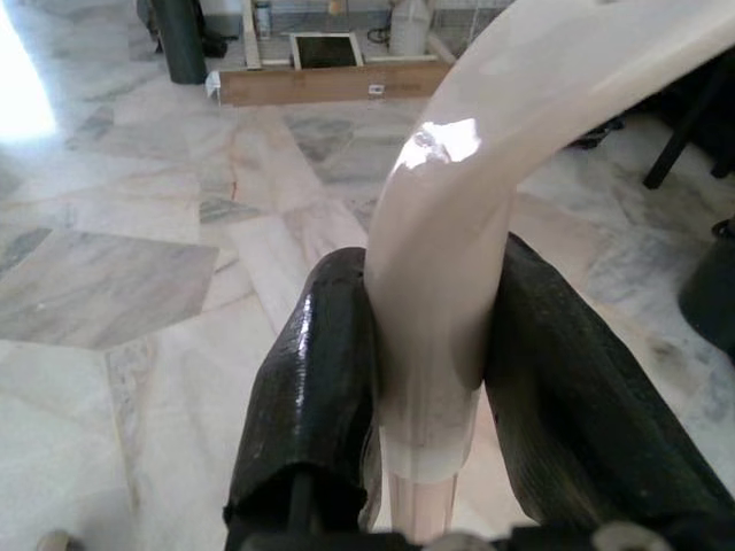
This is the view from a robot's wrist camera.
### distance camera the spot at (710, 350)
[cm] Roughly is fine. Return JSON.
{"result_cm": 100}

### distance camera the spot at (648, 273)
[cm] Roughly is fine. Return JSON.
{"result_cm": 115}

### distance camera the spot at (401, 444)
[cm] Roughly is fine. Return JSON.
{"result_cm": 10}

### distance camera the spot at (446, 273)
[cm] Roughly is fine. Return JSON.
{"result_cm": 6}

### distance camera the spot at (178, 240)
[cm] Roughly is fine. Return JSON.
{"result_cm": 111}

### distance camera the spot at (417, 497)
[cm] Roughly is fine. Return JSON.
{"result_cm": 11}

